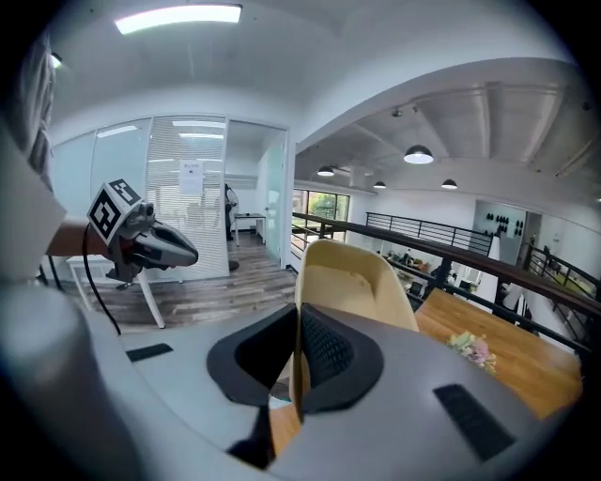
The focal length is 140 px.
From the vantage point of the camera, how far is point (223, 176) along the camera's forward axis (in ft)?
5.731

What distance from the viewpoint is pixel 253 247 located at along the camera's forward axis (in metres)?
3.537

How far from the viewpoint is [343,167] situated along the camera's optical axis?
463.0cm

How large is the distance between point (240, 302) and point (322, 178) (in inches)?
198.99

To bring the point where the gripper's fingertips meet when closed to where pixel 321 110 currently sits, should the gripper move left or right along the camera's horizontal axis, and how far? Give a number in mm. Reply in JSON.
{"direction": "right", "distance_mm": 274}

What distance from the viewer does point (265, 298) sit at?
5.449 feet

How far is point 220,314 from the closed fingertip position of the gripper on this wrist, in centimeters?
165.3

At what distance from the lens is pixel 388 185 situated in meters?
5.722

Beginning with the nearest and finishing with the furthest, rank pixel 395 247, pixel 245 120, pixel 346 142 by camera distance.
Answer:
pixel 245 120 → pixel 346 142 → pixel 395 247

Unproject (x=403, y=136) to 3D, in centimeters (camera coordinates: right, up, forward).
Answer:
(297.9, 292.9, 308.5)

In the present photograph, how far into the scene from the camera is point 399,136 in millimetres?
3146

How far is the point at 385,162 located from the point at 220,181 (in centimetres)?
624.7

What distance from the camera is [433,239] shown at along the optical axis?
14.972 ft

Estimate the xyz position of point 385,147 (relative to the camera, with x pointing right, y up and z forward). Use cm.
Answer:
(285.9, 305.4, 391.8)

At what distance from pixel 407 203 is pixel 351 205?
2.612 meters

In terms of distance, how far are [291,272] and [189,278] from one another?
1638 millimetres

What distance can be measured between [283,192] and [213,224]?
1159 mm

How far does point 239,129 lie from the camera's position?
1918 millimetres

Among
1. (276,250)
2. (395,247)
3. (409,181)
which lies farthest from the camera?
(395,247)

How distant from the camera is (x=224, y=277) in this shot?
79.62 inches

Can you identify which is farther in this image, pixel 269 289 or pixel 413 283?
pixel 413 283

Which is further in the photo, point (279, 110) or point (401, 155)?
point (401, 155)

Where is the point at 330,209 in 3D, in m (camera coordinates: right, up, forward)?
(1.432, 1.389, 6.850)

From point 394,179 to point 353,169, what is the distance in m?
2.486

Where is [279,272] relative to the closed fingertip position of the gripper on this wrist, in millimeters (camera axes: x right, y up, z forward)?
(-360, -552, 2233)

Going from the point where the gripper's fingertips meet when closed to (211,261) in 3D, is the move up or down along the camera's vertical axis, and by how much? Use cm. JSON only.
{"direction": "down", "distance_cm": 31.7}
